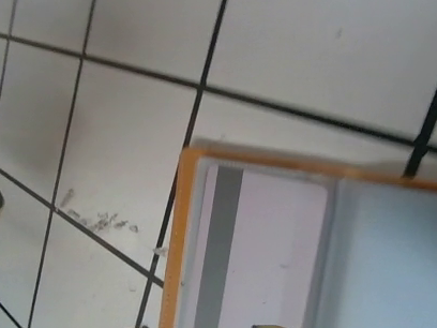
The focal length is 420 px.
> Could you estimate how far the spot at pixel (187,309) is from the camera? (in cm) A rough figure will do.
19 cm.
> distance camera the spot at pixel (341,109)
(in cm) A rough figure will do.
16 cm.
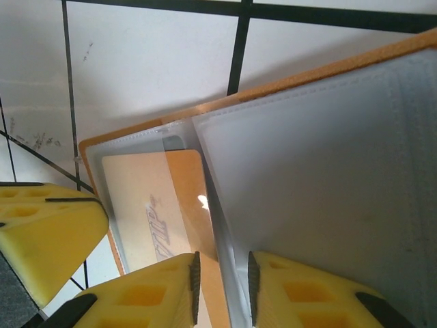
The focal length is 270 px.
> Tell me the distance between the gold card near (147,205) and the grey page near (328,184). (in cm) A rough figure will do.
7 cm.
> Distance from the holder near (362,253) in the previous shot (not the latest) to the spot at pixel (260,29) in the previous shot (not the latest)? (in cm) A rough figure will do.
10 cm.
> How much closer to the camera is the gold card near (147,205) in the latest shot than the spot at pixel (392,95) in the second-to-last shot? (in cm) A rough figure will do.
4 cm.
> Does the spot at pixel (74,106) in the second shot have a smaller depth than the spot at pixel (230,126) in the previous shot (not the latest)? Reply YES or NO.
YES.
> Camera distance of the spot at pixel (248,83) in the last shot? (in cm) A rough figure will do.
9 cm.
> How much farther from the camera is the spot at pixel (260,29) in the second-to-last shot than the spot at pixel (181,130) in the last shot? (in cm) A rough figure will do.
9 cm.
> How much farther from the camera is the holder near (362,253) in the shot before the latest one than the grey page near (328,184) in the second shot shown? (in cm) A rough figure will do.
7 cm.
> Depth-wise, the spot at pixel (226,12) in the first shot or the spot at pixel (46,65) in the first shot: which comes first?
The spot at pixel (226,12) in the first shot.
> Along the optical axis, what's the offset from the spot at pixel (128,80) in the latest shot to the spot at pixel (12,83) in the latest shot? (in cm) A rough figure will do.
6 cm.
